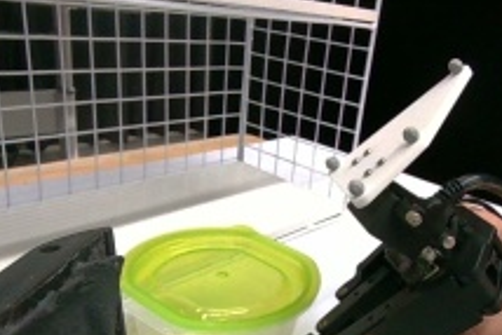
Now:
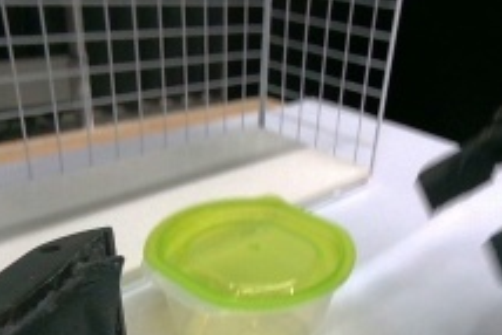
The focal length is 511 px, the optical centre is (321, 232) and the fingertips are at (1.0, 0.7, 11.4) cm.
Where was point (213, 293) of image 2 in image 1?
[182, 317]
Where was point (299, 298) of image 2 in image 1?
[264, 322]
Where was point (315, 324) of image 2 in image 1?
out of view
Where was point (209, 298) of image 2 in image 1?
[179, 322]
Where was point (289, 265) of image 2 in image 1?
[256, 292]
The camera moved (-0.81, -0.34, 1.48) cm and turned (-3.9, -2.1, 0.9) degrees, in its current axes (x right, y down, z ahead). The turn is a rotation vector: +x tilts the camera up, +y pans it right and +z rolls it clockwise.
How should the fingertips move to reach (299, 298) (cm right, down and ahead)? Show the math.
Same point in image 1: (264, 322)
Lens distortion: small
Without the rotation = (264, 322) rotated by (3.9, 2.1, -0.9) degrees = (284, 287)
Disparity in x = 284 - 299 = -15 px
Pixels from centre = 284 - 321 = -37 px
Depth = (focal length * move right - pixels from centre * move ahead) / disparity = (511 * (-0.81) - (-37) * 1.48) / (-15) = (-413.91 - (-54.76)) / (-15) = -359.15 / (-15) = 23.9 cm
Right of the camera = (x - centre x) * depth / focal length = (299 - 321) * 23.9 / 511 = -1.0 cm
Down from the camera = (y - centre y) * depth / focal length = (298 - 232) * 23.9 / 511 = 3.1 cm
From the fingertips = (right, down, depth) - fingertips = (-1.0, 3.1, 23.9) - (1.0, 0.7, 11.4) = (-2.0, 2.4, 12.5) cm
Would closing now pinch that exact spot? no
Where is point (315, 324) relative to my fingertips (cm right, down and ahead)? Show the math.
Same point in image 1: out of view, so can't triangulate
Depth: about 26.9 cm
Right of the camera = (x - centre x) * depth / focal length = (315 - 321) * 26.9 / 511 = -0.3 cm
Down from the camera = (y - centre y) * depth / focal length = (324 - 232) * 26.9 / 511 = 4.8 cm
From the fingertips = (right, down, depth) - fingertips = (-0.3, 4.8, 26.9) - (1.0, 0.7, 11.4) = (-1.3, 4.1, 15.5) cm
Would closing now pinch that exact spot? no
